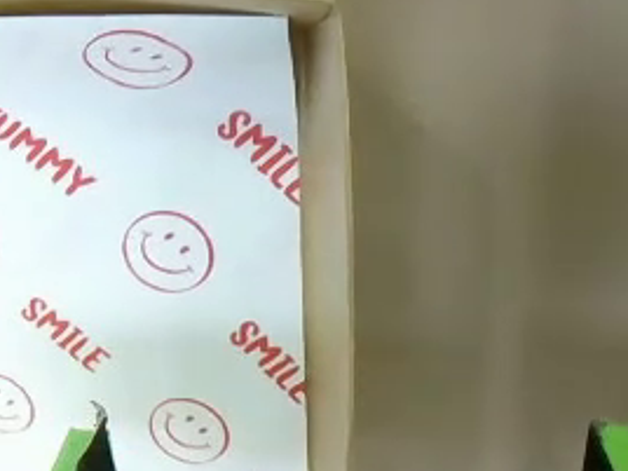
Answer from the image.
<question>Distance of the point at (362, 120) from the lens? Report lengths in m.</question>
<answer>about 0.146 meters</answer>
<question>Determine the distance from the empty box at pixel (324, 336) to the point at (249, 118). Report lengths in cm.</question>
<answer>about 4.5 centimeters</answer>
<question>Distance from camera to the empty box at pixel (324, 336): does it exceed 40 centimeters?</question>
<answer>no</answer>
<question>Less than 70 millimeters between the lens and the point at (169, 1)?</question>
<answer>no</answer>
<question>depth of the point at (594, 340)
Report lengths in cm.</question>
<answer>about 15.9 centimeters</answer>
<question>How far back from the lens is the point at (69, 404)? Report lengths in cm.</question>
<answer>about 17.6 centimeters</answer>
